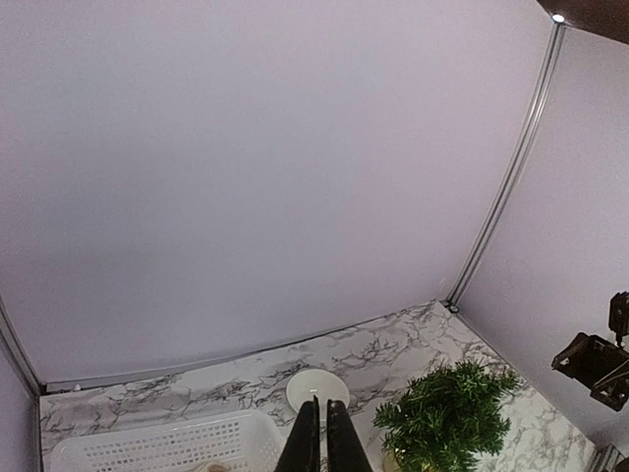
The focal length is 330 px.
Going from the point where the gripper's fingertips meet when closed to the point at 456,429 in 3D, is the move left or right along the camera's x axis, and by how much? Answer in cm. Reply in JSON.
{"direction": "right", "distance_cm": 17.9}

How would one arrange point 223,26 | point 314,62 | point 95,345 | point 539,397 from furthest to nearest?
point 539,397, point 95,345, point 314,62, point 223,26

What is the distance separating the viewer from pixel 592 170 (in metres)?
0.65

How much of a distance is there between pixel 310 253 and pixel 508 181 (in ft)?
2.11

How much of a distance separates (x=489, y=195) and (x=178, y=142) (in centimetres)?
83.0

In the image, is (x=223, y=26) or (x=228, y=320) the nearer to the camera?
(x=223, y=26)

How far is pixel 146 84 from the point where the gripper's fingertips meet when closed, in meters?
0.43

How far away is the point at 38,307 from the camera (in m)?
0.40

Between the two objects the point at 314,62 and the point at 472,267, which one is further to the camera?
the point at 472,267

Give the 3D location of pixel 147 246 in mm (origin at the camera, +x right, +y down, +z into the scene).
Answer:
(-268, 6, 467)

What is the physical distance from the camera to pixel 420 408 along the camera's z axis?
410 mm

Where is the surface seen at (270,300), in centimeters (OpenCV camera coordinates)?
(-10.1, 11.6, 65.8)

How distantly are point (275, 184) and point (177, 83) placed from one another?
0.740 ft

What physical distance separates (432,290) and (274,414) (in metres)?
0.63

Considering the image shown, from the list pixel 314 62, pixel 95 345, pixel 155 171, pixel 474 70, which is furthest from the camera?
pixel 474 70

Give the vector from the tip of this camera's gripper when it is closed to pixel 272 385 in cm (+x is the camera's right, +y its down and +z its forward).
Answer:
(-9.9, 23.9, 53.9)

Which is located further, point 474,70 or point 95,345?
point 474,70

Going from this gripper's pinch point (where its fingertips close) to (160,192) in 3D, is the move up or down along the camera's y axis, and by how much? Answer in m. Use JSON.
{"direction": "up", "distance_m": 0.126}

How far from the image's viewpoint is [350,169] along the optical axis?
588 mm

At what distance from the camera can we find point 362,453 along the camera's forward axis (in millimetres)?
65

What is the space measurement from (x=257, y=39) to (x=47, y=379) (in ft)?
2.36

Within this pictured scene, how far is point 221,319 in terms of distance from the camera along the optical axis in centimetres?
61.9

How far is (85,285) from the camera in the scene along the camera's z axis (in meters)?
0.44

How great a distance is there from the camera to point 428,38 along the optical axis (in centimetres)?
51.0

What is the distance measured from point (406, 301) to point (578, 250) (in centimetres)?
51.9

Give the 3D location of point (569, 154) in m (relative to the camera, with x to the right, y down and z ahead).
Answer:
(0.670, -0.236, 0.700)

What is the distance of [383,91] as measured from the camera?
53.3cm
